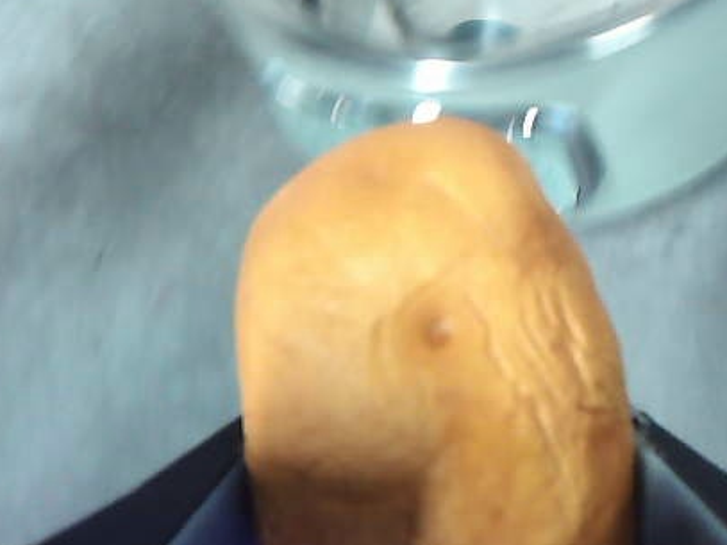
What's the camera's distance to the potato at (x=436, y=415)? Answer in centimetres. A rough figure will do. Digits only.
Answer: 9
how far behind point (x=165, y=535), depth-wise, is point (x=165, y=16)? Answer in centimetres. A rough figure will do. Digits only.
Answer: 38
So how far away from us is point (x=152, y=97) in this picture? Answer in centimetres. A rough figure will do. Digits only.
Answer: 45
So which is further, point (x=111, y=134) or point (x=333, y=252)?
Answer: point (x=111, y=134)
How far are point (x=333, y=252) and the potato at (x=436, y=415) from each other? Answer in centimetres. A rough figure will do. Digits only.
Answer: 2
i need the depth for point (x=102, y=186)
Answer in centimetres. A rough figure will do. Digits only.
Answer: 44
